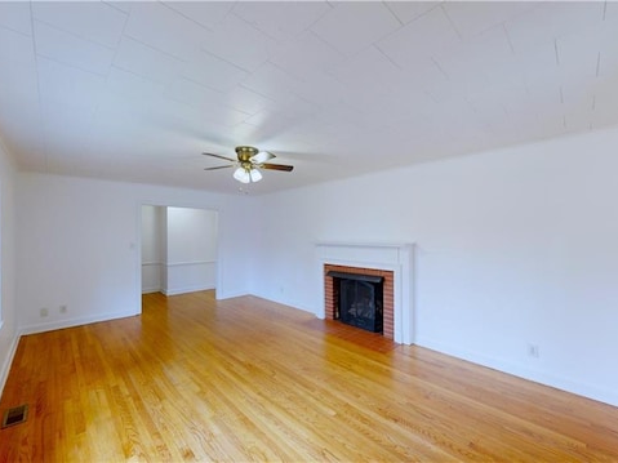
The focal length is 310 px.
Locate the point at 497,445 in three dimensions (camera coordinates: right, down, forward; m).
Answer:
(1.27, 1.45, 2.13)

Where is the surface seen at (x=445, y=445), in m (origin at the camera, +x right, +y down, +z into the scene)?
(0.92, 1.45, 2.12)

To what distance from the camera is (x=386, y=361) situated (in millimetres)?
3453

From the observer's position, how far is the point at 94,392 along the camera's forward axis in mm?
2687

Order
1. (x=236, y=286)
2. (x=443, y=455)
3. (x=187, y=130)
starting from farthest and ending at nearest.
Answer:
(x=236, y=286), (x=187, y=130), (x=443, y=455)

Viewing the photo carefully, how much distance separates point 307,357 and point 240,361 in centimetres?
76

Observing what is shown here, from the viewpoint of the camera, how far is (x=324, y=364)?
3367 millimetres

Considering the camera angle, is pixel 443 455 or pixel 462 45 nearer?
pixel 462 45

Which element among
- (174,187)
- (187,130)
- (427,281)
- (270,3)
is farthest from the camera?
(174,187)

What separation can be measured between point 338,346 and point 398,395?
4.01 ft

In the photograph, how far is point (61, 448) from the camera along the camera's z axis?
1990mm

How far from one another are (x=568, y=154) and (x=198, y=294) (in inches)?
264

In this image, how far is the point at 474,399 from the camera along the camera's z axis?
8.91ft

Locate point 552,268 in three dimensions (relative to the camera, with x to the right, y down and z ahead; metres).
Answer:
(2.27, 0.35, 2.97)

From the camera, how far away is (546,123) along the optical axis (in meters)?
2.54

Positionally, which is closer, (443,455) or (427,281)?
(443,455)

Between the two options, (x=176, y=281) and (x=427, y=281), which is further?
(x=176, y=281)

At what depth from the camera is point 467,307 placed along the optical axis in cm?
355

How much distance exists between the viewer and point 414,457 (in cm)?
200

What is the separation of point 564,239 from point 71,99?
4.12 metres

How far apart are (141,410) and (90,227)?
135 inches

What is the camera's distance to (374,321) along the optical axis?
14.5 ft

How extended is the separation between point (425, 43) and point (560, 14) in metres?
0.51
